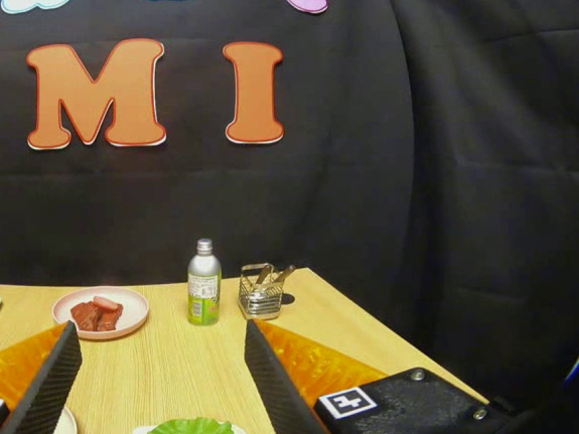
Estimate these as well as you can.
I'm checking: the green label at x=203, y=284 further than 1 m from the camera? (Y/N) N
Now find how far the green label at x=203, y=284 is from the spot at pixel x=185, y=30. A rough figure will do. Roughly 0.71 m
Estimate how far from the lens the spot at pixel x=185, y=30 is. A rough figure will do. Roughly 0.70 m
